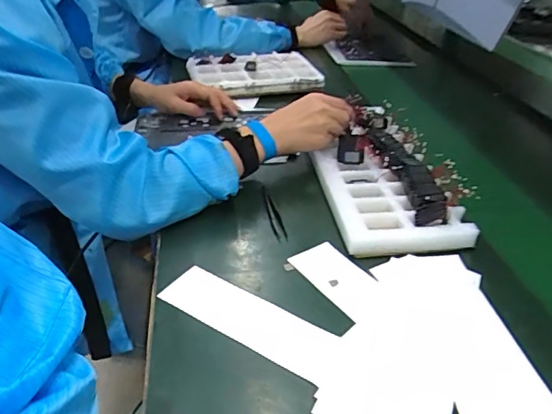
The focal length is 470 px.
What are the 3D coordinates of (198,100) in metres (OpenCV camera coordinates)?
(-0.135, -0.187, 0.828)

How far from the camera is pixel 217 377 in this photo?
0.39 metres

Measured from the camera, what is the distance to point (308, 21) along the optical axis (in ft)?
3.84

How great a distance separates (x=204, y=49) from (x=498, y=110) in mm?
657

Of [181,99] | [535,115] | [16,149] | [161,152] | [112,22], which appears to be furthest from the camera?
[112,22]

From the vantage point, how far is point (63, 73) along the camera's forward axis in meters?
0.51

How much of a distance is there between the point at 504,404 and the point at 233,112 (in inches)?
24.90

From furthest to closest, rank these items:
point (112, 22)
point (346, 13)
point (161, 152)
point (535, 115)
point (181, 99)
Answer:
1. point (346, 13)
2. point (112, 22)
3. point (535, 115)
4. point (181, 99)
5. point (161, 152)

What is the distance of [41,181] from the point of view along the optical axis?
0.52 metres

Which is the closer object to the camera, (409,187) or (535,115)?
(409,187)

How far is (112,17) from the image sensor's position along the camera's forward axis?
1154 millimetres

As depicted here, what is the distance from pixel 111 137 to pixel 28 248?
0.29m

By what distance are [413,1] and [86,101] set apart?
107.4 centimetres

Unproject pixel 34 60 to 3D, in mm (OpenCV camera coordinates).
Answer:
(-246, -149, 482)

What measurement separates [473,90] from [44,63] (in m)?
0.95

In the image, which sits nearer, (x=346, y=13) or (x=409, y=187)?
(x=409, y=187)

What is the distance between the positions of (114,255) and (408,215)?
484 mm

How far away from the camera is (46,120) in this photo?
484 millimetres

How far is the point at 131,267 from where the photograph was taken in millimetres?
769

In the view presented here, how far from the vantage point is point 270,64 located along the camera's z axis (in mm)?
973

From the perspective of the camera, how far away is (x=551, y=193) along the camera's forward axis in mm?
904

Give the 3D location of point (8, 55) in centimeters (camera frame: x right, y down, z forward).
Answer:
(-26.5, -15.0, 46.8)
